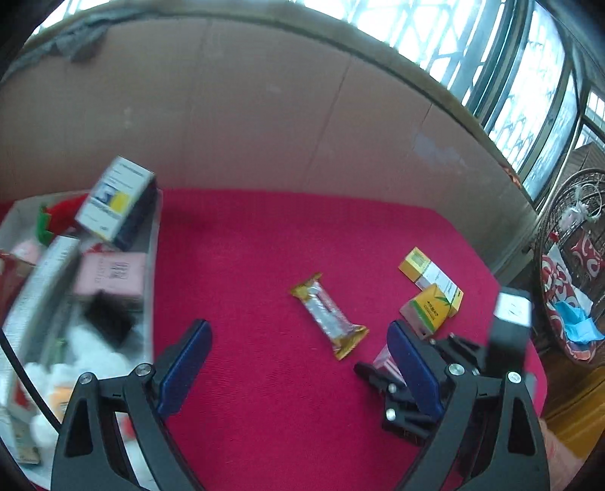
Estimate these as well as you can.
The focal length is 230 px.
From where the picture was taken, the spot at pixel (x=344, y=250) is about 31.6 centimetres away.
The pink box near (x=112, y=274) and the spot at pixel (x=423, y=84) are 56.9 centimetres apart.
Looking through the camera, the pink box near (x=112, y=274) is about 14.9 centimetres away.
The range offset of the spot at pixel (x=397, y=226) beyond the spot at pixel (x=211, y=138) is 14.5 centimetres.
